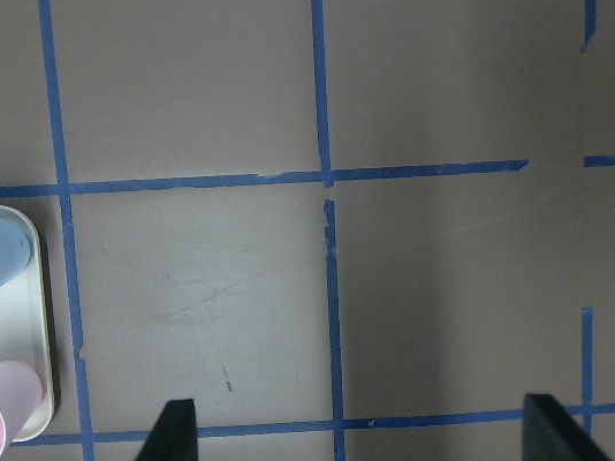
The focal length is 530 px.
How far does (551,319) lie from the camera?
0.506m

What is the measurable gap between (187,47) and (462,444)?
455mm

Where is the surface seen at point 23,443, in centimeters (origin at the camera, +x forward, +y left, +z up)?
(52.2, 27.3, -20.4)

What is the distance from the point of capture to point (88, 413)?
0.519 metres

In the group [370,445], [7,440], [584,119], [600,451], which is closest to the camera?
[600,451]

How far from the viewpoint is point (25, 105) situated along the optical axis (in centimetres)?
48.0

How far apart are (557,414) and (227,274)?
39.3 cm

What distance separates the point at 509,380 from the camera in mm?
514

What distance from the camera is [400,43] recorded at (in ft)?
1.547

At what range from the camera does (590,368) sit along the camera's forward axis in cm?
51.3

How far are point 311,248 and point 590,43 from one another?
1.031ft

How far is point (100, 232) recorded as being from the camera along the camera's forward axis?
0.495m

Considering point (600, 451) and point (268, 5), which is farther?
point (268, 5)

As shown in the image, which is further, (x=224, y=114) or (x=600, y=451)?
(x=224, y=114)

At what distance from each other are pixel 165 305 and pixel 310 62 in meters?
0.261

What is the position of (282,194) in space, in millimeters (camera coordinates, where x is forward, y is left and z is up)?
(490, 23, 34)

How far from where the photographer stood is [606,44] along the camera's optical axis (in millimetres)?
471

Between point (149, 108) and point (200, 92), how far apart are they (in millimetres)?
49

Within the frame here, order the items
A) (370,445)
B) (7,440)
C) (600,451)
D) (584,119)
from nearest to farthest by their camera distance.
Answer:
(600,451)
(7,440)
(584,119)
(370,445)

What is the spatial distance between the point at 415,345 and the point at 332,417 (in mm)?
107

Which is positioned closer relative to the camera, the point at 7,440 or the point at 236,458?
the point at 7,440

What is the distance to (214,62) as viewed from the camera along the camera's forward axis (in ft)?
1.556

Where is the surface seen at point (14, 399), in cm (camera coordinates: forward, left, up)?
(45.5, 24.6, -14.2)
